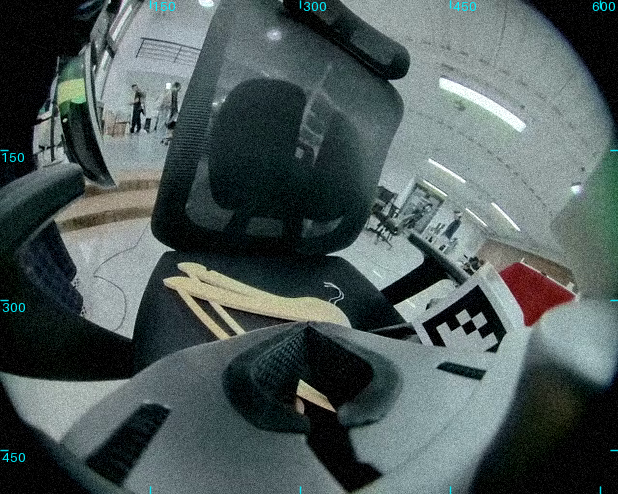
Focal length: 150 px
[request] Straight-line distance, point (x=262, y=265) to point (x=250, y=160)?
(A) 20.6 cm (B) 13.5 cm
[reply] (A) 20.6 cm
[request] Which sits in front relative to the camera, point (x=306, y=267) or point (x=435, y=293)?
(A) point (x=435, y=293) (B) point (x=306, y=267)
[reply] (B) point (x=306, y=267)
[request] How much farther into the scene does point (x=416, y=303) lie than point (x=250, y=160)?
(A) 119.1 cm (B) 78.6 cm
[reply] (A) 119.1 cm
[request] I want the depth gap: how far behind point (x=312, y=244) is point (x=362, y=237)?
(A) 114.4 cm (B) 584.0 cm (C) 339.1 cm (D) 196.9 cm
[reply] (D) 196.9 cm
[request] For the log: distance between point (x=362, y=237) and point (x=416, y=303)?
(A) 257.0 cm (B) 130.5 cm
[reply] (B) 130.5 cm
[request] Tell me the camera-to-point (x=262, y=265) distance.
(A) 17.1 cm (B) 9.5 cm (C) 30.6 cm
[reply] (C) 30.6 cm
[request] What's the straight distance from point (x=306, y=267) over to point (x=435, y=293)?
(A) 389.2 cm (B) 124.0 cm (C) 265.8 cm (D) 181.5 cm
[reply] (C) 265.8 cm
